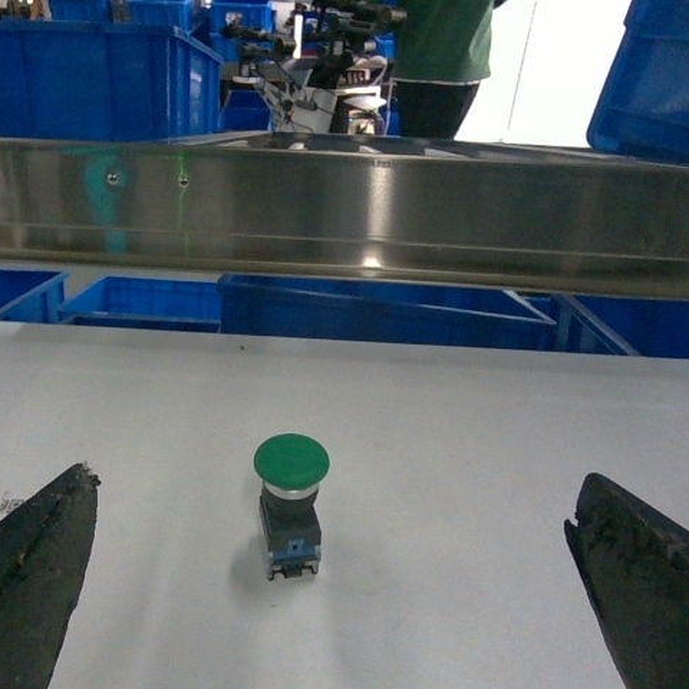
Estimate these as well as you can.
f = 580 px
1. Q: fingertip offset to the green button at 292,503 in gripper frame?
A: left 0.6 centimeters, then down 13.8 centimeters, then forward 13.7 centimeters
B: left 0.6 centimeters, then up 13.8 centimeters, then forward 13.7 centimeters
A
